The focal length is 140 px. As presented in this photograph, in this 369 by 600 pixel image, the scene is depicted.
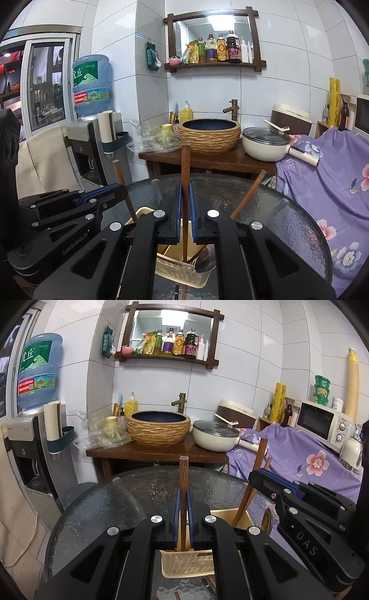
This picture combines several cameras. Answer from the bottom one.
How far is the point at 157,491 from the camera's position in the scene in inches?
18.23

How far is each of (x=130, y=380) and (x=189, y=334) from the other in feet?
1.822

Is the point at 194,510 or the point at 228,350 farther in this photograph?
the point at 228,350

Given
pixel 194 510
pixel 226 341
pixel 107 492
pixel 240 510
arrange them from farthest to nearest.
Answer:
pixel 226 341 → pixel 107 492 → pixel 240 510 → pixel 194 510

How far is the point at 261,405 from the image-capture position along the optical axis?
1133 millimetres

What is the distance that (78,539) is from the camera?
23.2 centimetres

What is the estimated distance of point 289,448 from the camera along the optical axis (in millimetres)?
765

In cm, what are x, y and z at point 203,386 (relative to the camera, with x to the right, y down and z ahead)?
(14.8, -53.7, 100.8)

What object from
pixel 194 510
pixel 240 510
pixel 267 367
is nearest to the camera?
pixel 194 510

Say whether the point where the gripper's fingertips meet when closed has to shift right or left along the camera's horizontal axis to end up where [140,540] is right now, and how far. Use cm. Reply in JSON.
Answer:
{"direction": "left", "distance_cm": 2.2}

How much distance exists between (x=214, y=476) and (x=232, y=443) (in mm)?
266

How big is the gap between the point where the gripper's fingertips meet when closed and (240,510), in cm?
13.0

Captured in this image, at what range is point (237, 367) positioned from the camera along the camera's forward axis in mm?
955

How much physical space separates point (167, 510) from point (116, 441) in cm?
73.1

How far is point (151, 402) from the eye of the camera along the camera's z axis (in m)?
1.014

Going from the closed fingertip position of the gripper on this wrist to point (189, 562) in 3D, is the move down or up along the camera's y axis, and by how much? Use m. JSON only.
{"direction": "down", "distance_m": 0.117}

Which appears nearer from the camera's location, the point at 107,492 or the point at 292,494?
the point at 292,494

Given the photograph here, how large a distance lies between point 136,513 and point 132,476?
0.184 m

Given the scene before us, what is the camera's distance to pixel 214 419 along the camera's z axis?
1.142m

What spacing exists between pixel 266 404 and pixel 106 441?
4.447ft

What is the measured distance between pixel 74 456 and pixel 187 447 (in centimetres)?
71.9

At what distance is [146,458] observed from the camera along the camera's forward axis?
69.9 centimetres

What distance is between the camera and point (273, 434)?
930mm

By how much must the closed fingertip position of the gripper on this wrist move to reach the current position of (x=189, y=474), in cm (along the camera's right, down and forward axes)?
(2.1, 4.5, 44.8)

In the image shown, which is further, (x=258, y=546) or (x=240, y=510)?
(x=240, y=510)

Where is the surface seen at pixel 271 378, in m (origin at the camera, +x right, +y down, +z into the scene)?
(0.828, -0.727, 1.010)

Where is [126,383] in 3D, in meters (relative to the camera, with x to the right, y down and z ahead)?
(-0.442, -0.546, 0.916)
